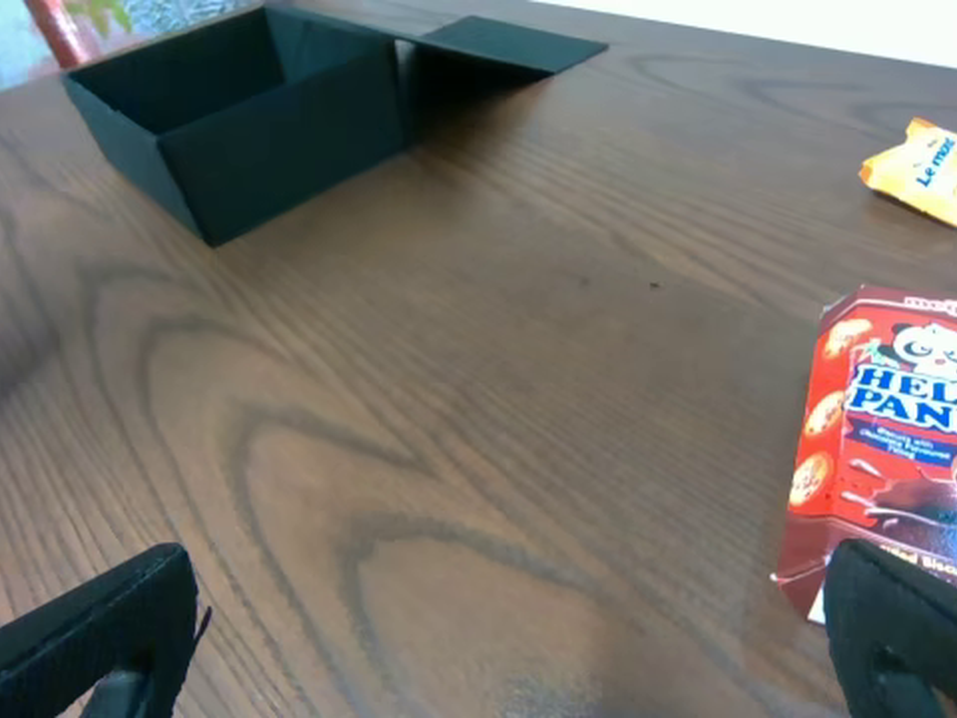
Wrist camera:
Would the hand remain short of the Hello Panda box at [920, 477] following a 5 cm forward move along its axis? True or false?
True.
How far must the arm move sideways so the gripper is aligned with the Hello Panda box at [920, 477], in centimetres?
Right 13.5 cm.
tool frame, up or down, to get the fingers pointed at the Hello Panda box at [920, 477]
Down.
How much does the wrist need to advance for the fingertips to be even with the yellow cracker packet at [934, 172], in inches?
About 12.1 in.
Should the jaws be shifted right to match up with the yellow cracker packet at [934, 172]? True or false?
True.
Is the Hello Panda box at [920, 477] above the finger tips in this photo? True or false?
True.
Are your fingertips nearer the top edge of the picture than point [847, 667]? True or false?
True.
